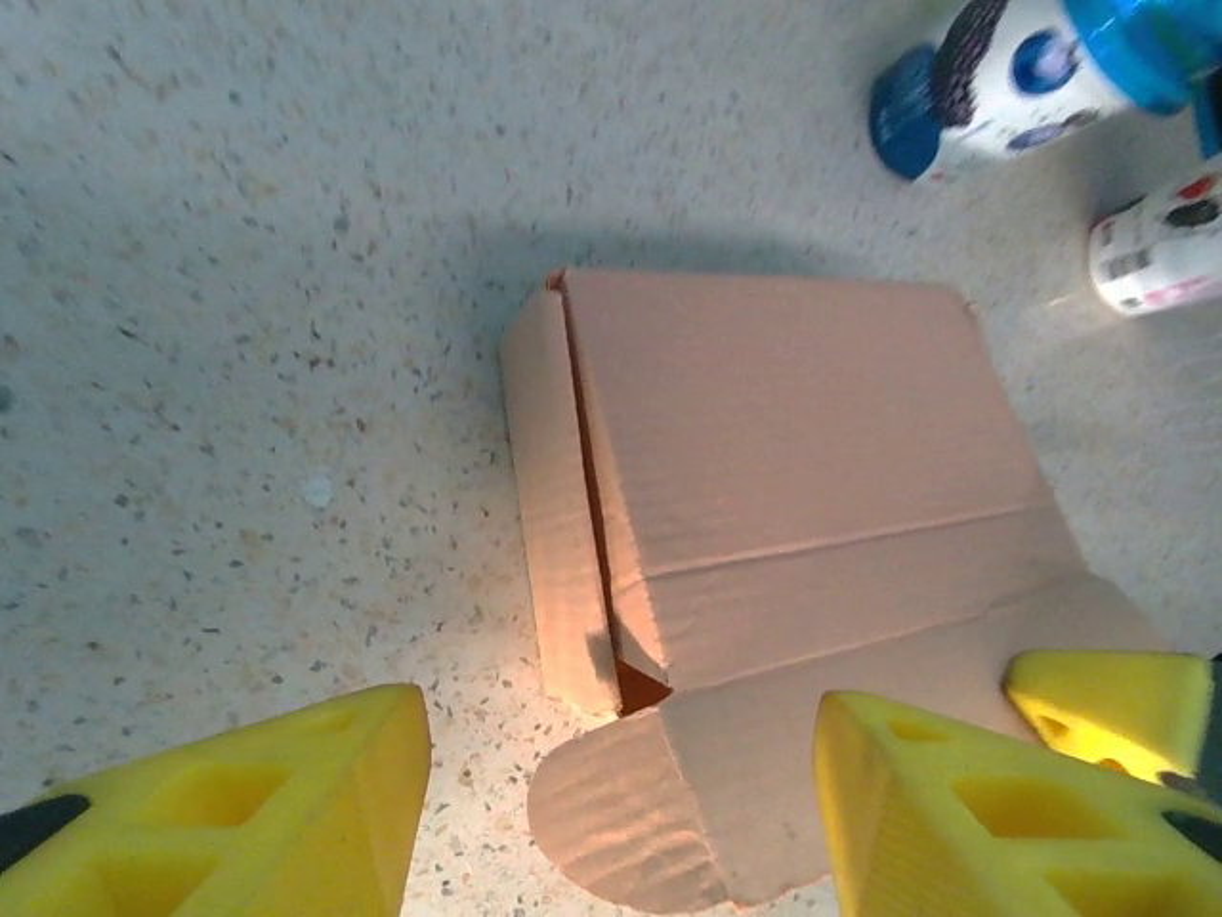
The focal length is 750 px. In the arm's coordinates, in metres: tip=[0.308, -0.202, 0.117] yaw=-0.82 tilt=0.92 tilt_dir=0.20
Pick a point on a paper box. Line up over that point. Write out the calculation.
Paper box: at (787, 497)
Spot straight below the gripper: (377, 697)
Offset right in the image ≈ 0.075 m
Offset up in the image ≈ 0.047 m
Image right, in the arm's axes = (cos(yaw), sin(yaw)) = (cos(-0.82), sin(-0.82)) = (0.682, -0.731)
Image up, in the arm's axes = (-sin(yaw), cos(yaw)) = (0.731, 0.682)
Move = offset right · image right + offset up · image up = 0.075 · (0.682, -0.731) + 0.047 · (0.731, 0.682) = (0.086, -0.023) m
Target = tip + move = (0.308, -0.202) + (0.086, -0.023) = (0.394, -0.225) m
Distance to move = √(0.086² + (-0.023)²) = 0.089 m
Lined up before the move (within 0.02 m)? 0.089 ≥ 0.02, so no
